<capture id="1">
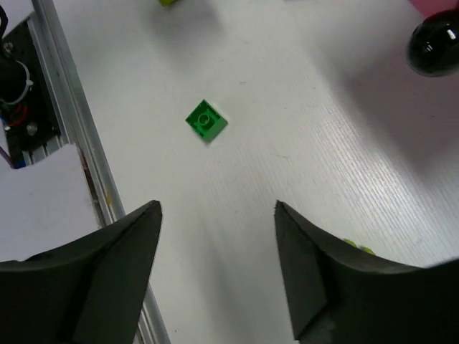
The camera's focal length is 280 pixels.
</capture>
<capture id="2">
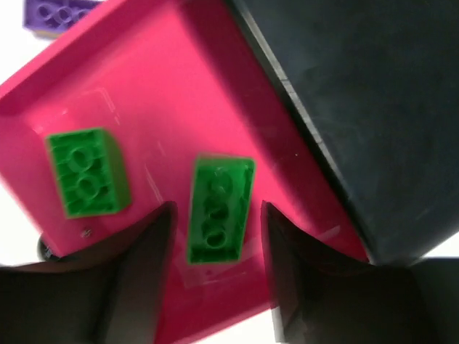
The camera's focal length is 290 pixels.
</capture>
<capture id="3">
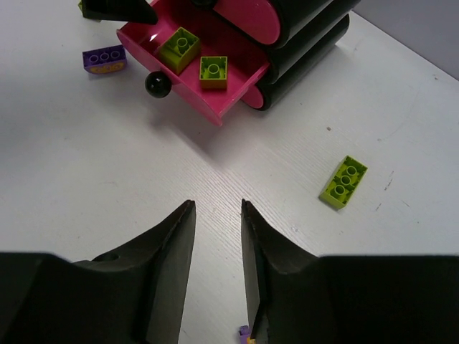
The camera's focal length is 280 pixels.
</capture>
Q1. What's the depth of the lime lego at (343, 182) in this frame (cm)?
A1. 36.6 centimeters

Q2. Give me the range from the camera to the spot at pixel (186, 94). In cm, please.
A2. 32.2 centimeters

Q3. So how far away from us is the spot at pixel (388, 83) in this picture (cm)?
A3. 43.6 centimeters

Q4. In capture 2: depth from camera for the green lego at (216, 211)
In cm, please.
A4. 14.4 centimeters

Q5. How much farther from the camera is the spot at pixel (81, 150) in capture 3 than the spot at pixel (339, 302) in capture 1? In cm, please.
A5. 32.6 centimeters

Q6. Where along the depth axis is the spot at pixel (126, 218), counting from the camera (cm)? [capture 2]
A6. 17.8 centimeters

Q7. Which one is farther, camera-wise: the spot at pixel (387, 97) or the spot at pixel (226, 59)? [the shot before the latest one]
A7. The spot at pixel (226, 59)

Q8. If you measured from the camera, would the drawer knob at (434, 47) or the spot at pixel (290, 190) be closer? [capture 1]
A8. The drawer knob at (434, 47)

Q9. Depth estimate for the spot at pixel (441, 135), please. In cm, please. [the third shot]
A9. 40.7 centimeters

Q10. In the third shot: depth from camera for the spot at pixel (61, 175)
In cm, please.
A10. 37.8 centimeters

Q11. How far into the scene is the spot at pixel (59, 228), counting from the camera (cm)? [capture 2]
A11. 15.4 centimeters

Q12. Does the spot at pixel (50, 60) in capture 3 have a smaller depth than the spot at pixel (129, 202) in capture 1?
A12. No

